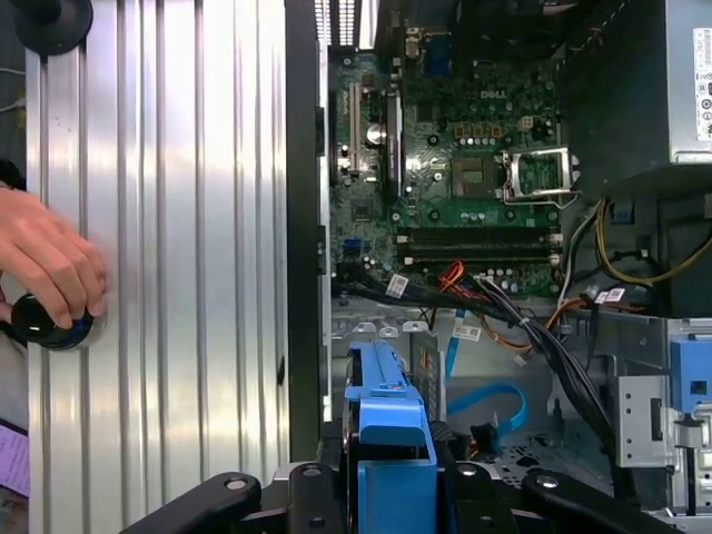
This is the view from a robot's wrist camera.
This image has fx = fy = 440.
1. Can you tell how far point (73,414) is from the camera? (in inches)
17.5 in.
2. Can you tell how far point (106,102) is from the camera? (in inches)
17.7 in.
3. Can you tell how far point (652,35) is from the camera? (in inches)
12.5 in.
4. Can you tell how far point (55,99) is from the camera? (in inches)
17.7 in.
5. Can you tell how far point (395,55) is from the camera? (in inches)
15.8 in.
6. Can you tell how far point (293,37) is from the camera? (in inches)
10.9 in.
